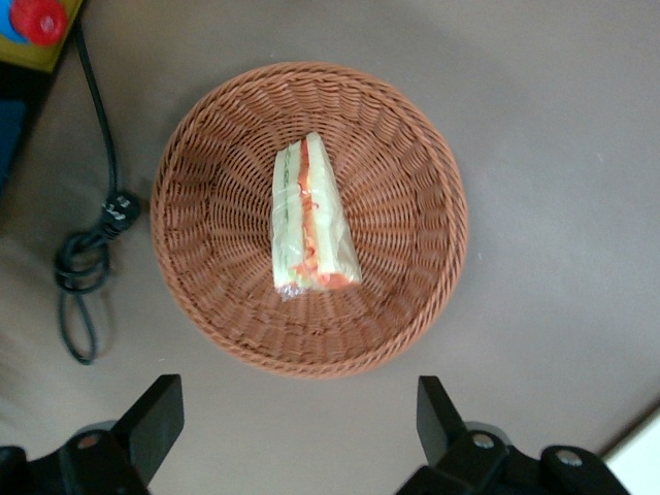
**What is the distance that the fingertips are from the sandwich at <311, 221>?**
About 170mm straight-line.

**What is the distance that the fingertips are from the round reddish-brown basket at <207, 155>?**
About 289mm straight-line.

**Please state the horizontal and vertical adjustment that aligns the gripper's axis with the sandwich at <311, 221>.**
Go 3mm left and 51mm up.

